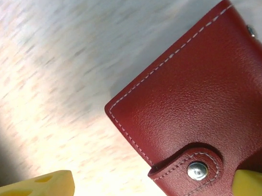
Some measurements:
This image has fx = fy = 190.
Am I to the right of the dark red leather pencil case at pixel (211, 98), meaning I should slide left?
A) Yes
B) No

B)

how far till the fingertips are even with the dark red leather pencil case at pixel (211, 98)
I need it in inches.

0.3in

